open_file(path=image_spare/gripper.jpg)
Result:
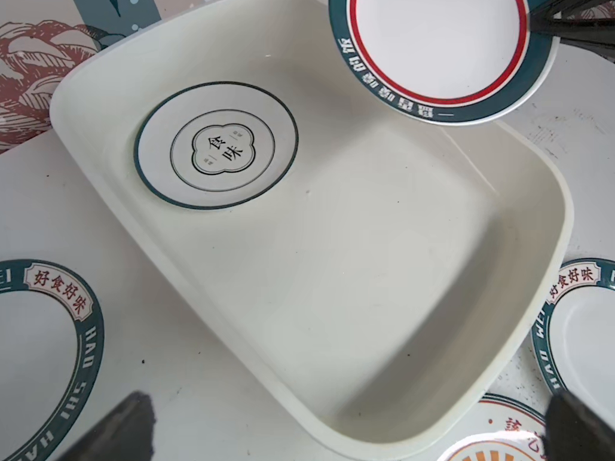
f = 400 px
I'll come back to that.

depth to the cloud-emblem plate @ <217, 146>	472 mm
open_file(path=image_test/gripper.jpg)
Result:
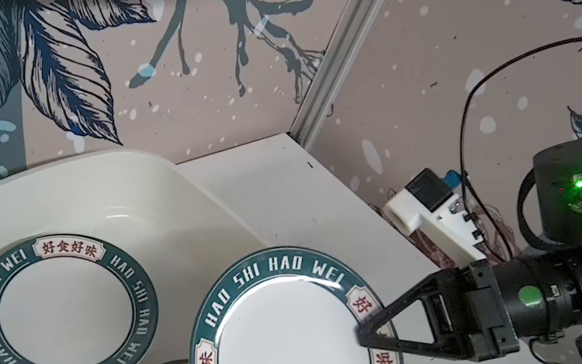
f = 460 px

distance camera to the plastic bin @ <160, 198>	562 mm
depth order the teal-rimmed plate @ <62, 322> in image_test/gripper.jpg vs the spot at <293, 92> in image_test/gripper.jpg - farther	The spot at <293, 92> in image_test/gripper.jpg
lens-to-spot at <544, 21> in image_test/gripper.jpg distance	708 mm
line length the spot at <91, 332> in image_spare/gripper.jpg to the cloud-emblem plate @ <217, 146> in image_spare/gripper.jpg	211 mm
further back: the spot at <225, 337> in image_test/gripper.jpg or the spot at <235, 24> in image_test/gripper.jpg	The spot at <235, 24> in image_test/gripper.jpg
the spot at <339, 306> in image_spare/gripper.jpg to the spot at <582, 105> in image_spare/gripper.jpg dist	456 mm
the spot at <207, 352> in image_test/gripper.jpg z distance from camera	351 mm
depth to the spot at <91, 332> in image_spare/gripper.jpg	377 mm
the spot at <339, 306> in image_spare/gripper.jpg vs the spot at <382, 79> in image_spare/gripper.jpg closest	The spot at <382, 79> in image_spare/gripper.jpg
